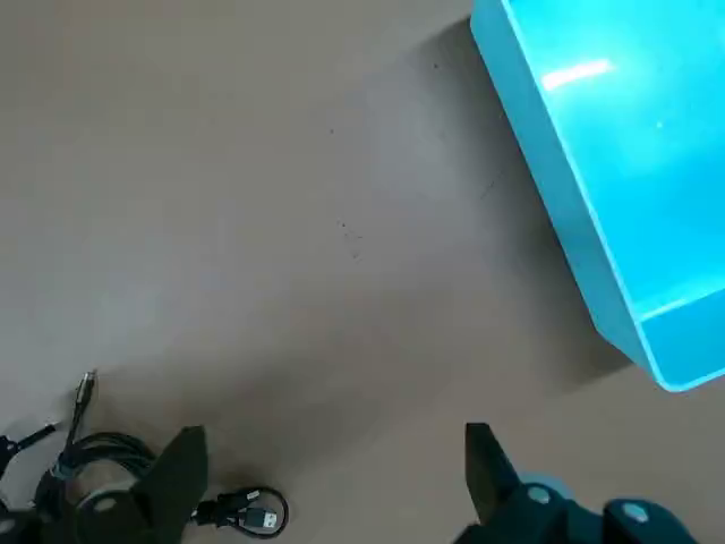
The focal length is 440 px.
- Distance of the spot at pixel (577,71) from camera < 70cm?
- yep
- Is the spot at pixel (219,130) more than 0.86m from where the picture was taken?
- nope
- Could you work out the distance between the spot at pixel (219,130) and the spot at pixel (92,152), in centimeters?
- about 11.9cm
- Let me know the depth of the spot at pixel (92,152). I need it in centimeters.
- about 39.2cm
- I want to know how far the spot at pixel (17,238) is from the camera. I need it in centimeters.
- about 40.5cm
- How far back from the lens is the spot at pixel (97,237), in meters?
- about 0.401m
